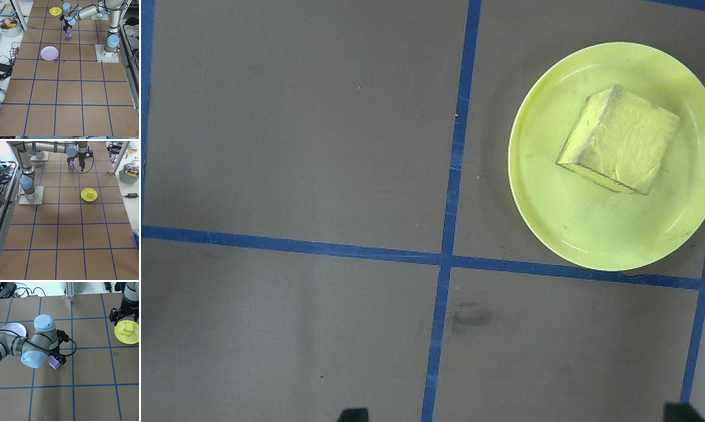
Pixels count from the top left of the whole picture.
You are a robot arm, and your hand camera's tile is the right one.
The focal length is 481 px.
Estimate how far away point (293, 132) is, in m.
0.38
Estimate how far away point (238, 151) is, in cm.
37.3
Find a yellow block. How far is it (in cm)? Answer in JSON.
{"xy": [620, 138], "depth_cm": 34.6}
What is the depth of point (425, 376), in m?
0.41
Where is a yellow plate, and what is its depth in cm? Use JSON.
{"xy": [558, 207], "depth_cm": 40.6}
